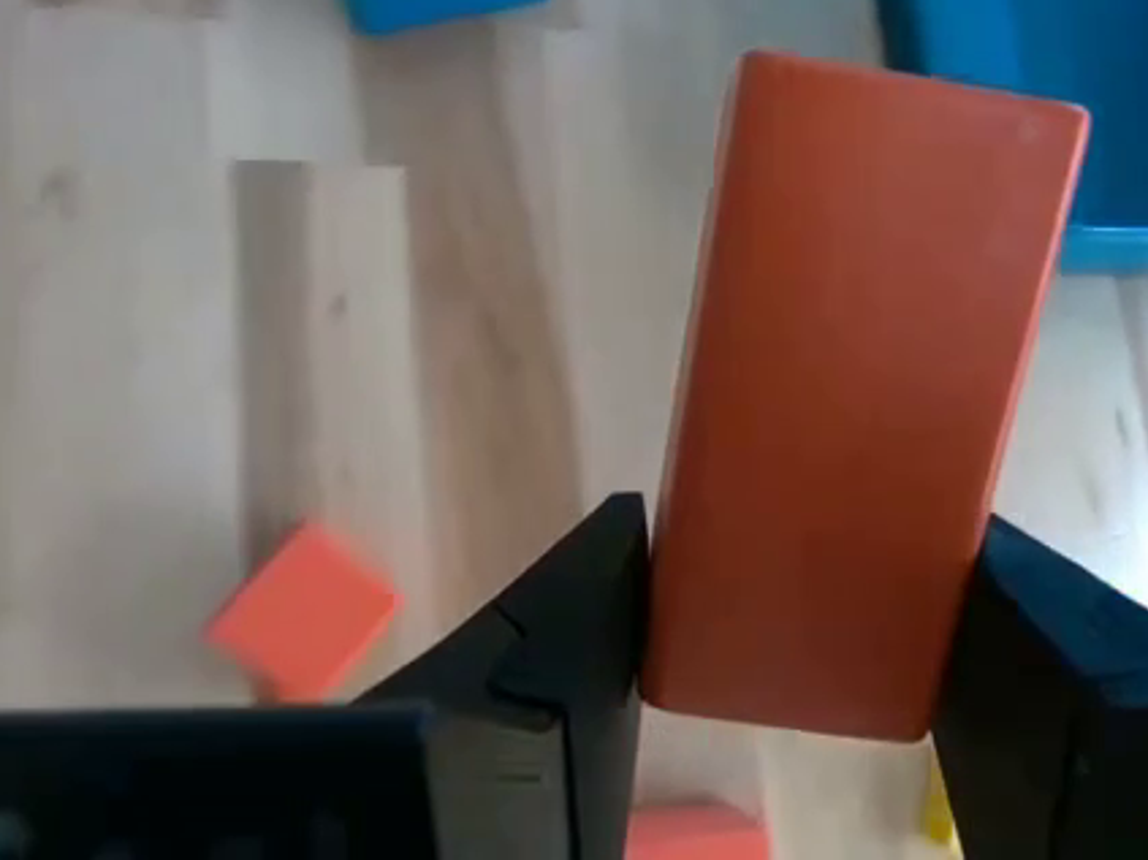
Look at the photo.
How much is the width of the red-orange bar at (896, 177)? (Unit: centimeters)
approximately 3 cm
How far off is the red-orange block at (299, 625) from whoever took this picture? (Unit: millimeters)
approximately 192 mm
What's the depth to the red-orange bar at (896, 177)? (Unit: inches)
approximately 3 in
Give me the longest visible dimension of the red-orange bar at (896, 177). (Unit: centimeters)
approximately 6 cm
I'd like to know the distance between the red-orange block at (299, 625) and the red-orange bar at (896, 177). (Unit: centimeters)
approximately 17 cm
